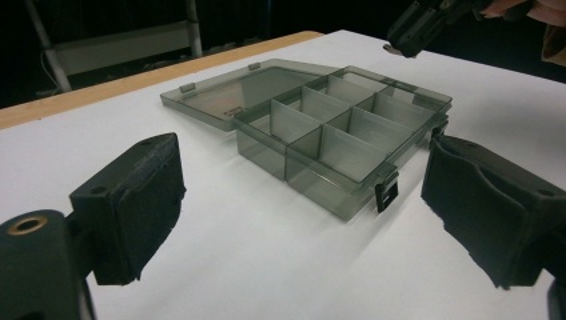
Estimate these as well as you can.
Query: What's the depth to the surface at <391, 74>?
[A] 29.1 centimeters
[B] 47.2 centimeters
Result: B
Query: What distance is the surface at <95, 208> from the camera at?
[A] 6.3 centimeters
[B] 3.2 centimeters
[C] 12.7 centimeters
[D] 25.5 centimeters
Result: A
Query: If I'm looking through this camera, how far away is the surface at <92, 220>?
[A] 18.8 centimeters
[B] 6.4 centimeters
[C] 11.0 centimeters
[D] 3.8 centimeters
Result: B
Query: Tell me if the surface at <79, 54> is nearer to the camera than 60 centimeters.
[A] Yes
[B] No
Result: B
